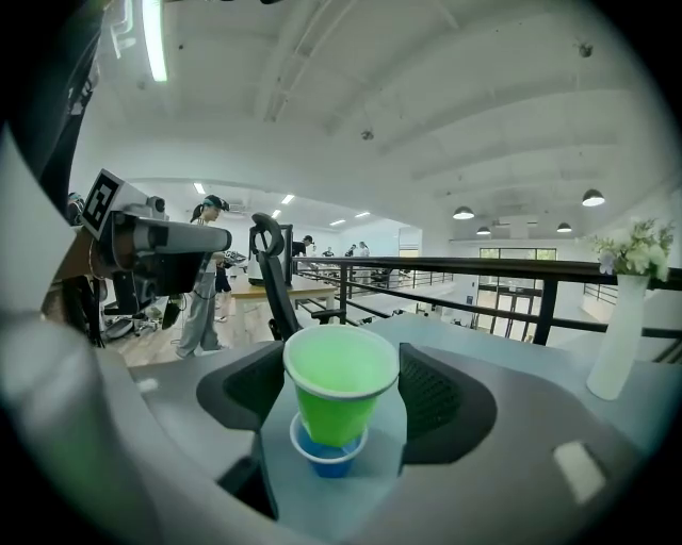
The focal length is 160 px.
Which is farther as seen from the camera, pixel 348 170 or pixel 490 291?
pixel 490 291

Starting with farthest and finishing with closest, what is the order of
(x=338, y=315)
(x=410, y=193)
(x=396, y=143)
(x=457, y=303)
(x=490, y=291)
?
(x=490, y=291) > (x=410, y=193) > (x=396, y=143) > (x=338, y=315) > (x=457, y=303)

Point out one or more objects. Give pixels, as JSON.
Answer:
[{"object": "smooth round green cup", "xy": [338, 378]}, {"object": "little blue cup", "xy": [327, 460]}]

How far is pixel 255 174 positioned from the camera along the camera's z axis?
7.811 ft

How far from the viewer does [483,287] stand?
18.517 ft

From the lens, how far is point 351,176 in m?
3.364

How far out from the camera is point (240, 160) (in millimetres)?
2163

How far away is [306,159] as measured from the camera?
2.751m

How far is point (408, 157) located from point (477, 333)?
4.269 meters

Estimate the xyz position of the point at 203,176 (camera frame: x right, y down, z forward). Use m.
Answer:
(-2.218, -1.516, 1.938)

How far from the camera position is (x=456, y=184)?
380.9 centimetres

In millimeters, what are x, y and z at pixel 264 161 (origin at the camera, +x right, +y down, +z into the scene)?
(-1319, -1905, 2387)

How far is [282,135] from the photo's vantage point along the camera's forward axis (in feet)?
7.692

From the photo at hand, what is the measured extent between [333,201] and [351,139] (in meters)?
1.396

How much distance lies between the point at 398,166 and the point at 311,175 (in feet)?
7.854

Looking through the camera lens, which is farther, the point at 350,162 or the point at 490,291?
the point at 490,291

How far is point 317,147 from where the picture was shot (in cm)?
274.6

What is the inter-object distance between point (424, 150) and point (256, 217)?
163.67 inches
